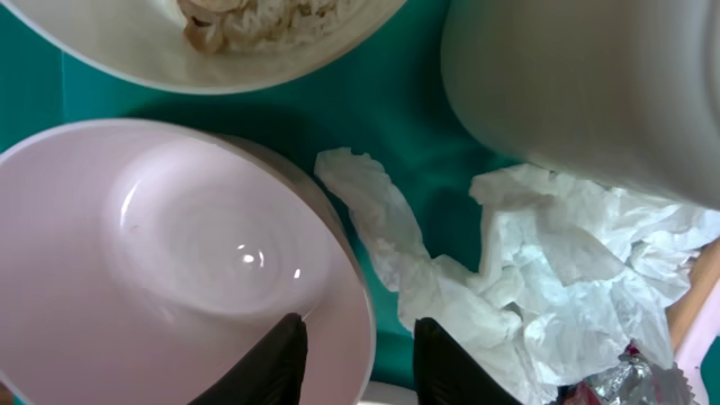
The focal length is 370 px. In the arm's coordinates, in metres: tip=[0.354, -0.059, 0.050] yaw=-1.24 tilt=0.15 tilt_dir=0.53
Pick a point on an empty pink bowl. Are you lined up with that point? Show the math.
Empty pink bowl: pixel (169, 259)
Where the gripper would land: (362, 251)
Gap right in the image ≈ -0.075 m
Gap up in the image ≈ -0.004 m
Image right, in the arm's axes = (cos(yaw), sin(yaw)) = (cos(-1.24), sin(-1.24)) = (0.325, -0.946)
Image up, in the arm's axes = (-sin(yaw), cos(yaw)) = (0.946, 0.325)
Move = gap right · image right + gap up · image up = -0.075 · (0.325, -0.946) + (-0.004) · (0.946, 0.325) = (-0.028, 0.070) m
Goal = tip + move = (0.354, -0.059) + (-0.028, 0.070) = (0.326, 0.011) m
Length of the move = √((-0.028)² + 0.070²) = 0.075 m
Lined up (within 0.02 m)? 0.075 ≥ 0.02, so no
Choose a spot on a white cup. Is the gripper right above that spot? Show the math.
White cup: pixel (585, 91)
Where the gripper would land: (362, 251)
Gap right in the image ≈ 0.040 m
Gap up in the image ≈ 0.060 m
Image right, in the arm's axes = (cos(yaw), sin(yaw)) = (cos(-1.24), sin(-1.24)) = (0.325, -0.946)
Image up, in the arm's axes = (-sin(yaw), cos(yaw)) = (0.946, 0.325)
Move = gap right · image right + gap up · image up = 0.040 · (0.325, -0.946) + 0.060 · (0.946, 0.325) = (0.070, -0.018) m
Goal = tip + move = (0.354, -0.059) + (0.070, -0.018) = (0.424, -0.077) m
Length of the move = √(0.070² + (-0.018)²) = 0.072 m
Lined up (within 0.02 m)? 0.072 ≥ 0.02, so no
